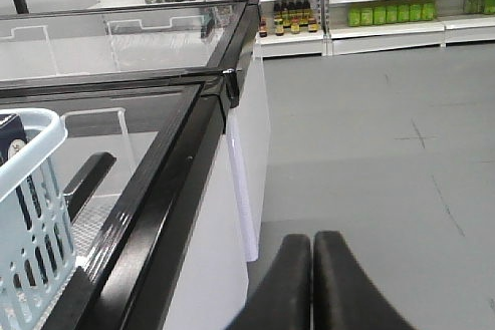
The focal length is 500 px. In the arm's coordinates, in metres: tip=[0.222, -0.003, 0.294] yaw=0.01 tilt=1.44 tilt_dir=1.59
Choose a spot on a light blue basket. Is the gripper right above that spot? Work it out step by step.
Light blue basket: at (32, 226)
Going straight down, the gripper lands: below the image
Gap right in the image ≈ -0.231 m
Gap up in the image ≈ 0.238 m
Image right, in the arm's axes = (cos(yaw), sin(yaw)) = (cos(0.01), sin(0.01)) = (1.000, 0.010)
Image up, in the arm's axes = (-sin(yaw), cos(yaw)) = (-0.010, 1.000)
Move = gap right · image right + gap up · image up = -0.231 · (1.000, 0.010) + 0.238 · (-0.010, 1.000) = (-0.233, 0.236) m
Goal = tip + move = (0.222, -0.003) + (-0.233, 0.236) = (-0.011, 0.233) m
Distance to move = √((-0.233)² + 0.236²) = 0.332 m
Lined up (within 0.02 m)? 0.332 ≥ 0.02, so no
